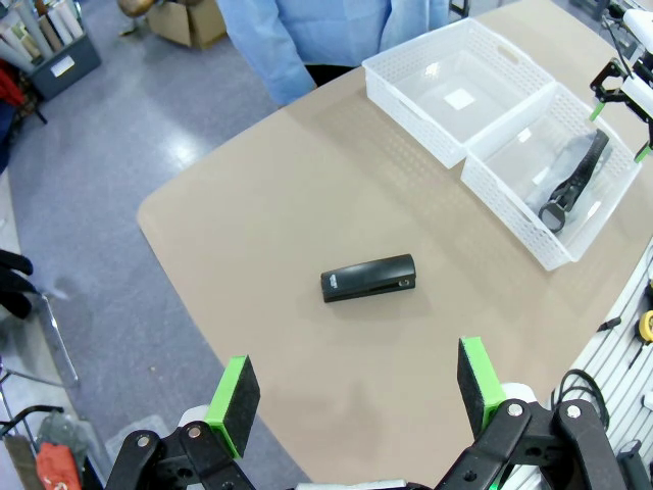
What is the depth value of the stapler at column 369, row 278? Measured from the camera, the stapler at column 369, row 278 is 0.434 meters away.
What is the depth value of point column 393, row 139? Measured from the camera, point column 393, row 139 is 0.563 meters away.
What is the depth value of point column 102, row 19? Measured from the camera, point column 102, row 19 is 2.398 meters away.
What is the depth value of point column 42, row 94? Measured from the camera, point column 42, row 94 is 1.909 meters away.
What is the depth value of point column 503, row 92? Measured from the camera, point column 503, row 92 is 0.604 meters away.
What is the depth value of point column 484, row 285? Measured from the camera, point column 484, row 285 is 0.472 meters away.
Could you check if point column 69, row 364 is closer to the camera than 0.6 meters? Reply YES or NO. NO
